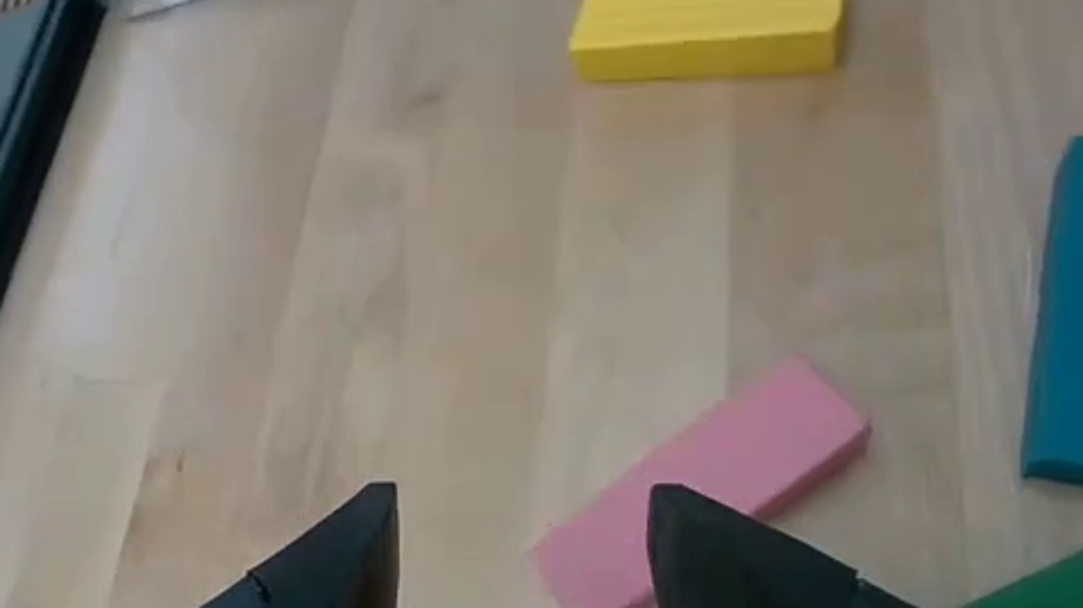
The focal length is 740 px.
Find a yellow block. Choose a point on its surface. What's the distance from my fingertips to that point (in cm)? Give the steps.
Where the fingertips would meet: pixel (521, 530), depth ≈ 11.0 cm
Yellow block: pixel (657, 32), depth ≈ 20.6 cm
Forward = object depth - fingertip depth = 20.6 - 11.0 = 9.6 cm
Right of the fingertips ≈ 4.8 cm
Down from the fingertips ≈ -12.3 cm
Straight-line distance = √(forward² + right² + down²) = √(9.6² + 4.8² + (-12.3)²) = 16.3 cm
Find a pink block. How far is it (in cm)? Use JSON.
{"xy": [777, 436], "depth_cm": 15.8}
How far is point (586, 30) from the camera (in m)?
0.217
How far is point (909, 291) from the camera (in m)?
0.168
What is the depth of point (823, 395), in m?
0.158
